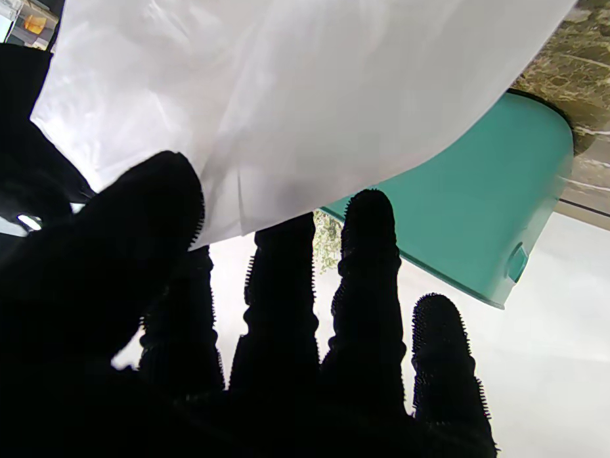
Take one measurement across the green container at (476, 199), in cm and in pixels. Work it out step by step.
Real size ~ 14.5 cm
Opposite edges: (427, 270), (519, 94)
Size in pixels = sqrt((519 - 427)**2 + (270 - 94)**2) = 199 px
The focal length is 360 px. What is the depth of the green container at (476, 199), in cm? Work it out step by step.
Distance = focal length * real size / size in pixels = 360 * 14.5 / 199 = 26.2 cm
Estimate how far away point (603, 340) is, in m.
0.43
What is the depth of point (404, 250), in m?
0.27
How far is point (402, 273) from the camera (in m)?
0.62
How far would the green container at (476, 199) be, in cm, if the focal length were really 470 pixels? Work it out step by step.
Distance = focal length * real size / size in pixels = 470 * 14.5 / 199 = 34.2 cm
